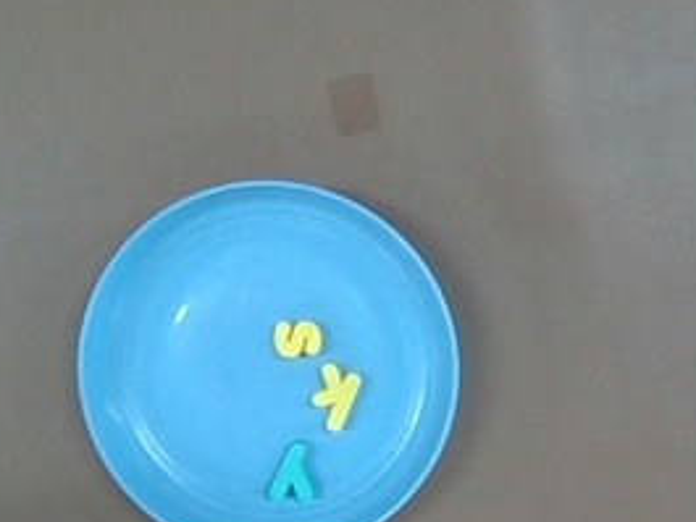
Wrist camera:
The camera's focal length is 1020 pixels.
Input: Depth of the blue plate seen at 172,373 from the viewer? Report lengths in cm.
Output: about 55.4 centimeters
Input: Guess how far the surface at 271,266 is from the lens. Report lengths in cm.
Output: about 55.1 centimeters
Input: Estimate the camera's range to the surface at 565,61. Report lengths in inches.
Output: about 21.7 inches
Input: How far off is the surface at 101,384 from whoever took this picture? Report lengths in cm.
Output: about 54.1 centimeters
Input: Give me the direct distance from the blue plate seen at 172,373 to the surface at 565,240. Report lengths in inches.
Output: about 8.8 inches
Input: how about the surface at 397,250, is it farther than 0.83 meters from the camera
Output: no
